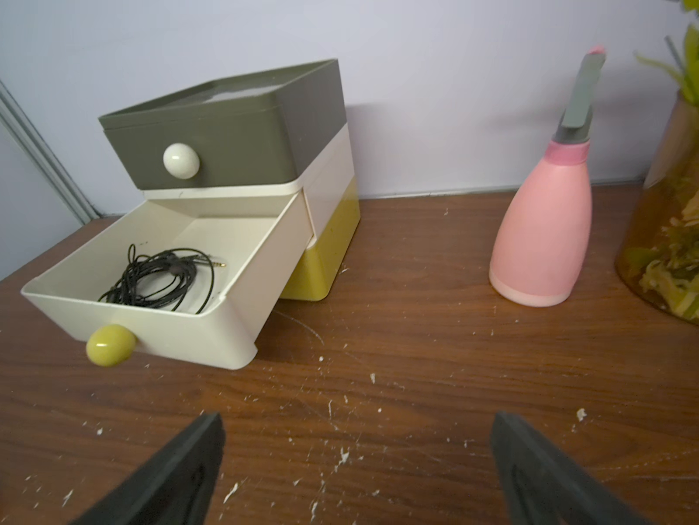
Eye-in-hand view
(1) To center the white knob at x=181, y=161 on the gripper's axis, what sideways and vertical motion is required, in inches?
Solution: Aligning the claw with the white knob at x=181, y=161 in the gripper's own frame takes 6.1 in left and 1.8 in up.
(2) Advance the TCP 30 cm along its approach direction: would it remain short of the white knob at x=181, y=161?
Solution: no
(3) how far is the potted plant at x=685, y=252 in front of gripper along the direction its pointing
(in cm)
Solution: In the pointing direction, the distance still to close between the jaws and the potted plant at x=685, y=252 is 17.8 cm.
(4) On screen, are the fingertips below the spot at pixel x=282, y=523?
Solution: No.
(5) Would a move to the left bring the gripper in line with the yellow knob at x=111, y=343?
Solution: yes
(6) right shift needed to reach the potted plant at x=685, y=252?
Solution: yes
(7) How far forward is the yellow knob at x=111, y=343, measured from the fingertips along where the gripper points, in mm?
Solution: For the fingertips to be even with the yellow knob at x=111, y=343, the arm must advance 108 mm.
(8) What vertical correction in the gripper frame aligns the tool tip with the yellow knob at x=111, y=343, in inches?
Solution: For the arm to point straight at the yellow knob at x=111, y=343, its up/down shift in the end effector's frame is 2.4 in down.
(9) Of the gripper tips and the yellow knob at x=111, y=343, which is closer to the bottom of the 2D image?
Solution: The gripper tips are nearer the bottom of the 2D image than the yellow knob at x=111, y=343.
